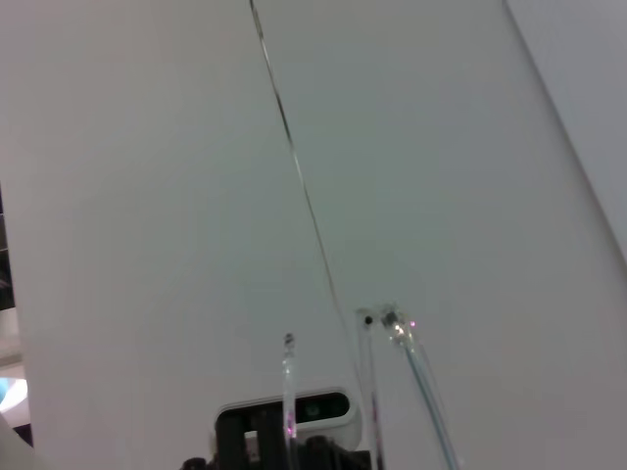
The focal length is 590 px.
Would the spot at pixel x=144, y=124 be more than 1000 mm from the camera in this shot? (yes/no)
no
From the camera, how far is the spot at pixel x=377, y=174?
approximately 796 mm
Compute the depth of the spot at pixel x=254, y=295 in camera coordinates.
approximately 759 mm
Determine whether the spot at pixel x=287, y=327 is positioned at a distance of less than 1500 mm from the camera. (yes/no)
yes
